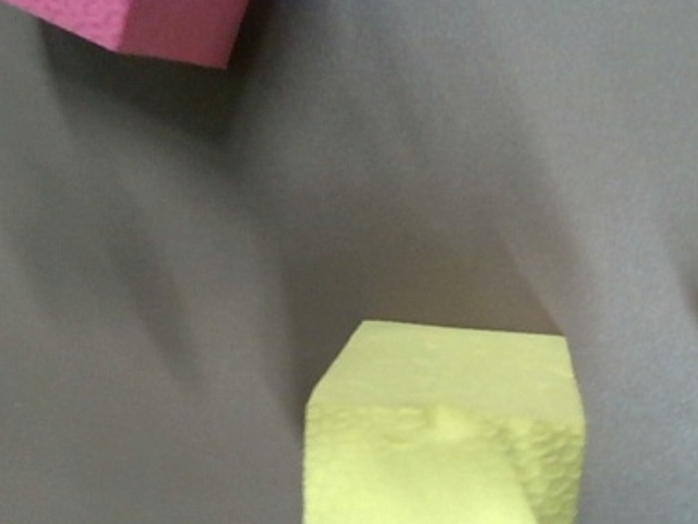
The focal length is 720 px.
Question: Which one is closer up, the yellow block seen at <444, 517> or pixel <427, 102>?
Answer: The yellow block seen at <444, 517> is closer.

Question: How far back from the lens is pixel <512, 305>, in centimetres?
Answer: That's 20.0 cm.

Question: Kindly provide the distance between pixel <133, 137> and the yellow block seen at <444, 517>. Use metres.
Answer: About 0.138 m, straight-line.

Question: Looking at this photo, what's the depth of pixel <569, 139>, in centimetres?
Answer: About 18.9 cm from the camera.

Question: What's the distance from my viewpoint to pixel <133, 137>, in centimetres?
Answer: The depth is 21.4 cm.

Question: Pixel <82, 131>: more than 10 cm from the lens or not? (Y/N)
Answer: Y

